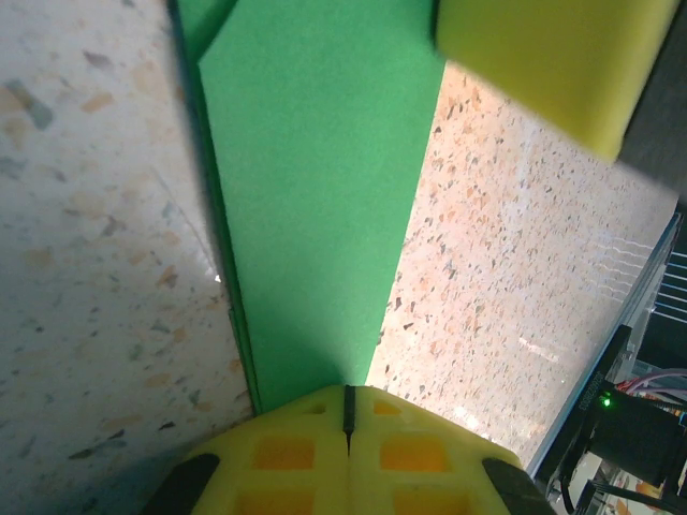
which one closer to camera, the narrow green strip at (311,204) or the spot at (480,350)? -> the narrow green strip at (311,204)
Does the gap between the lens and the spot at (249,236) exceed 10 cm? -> no
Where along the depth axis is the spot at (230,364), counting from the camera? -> 6.9 cm
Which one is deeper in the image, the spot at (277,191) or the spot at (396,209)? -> the spot at (396,209)
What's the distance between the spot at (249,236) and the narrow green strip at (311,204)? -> 1.3 cm
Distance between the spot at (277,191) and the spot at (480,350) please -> 11.5 cm
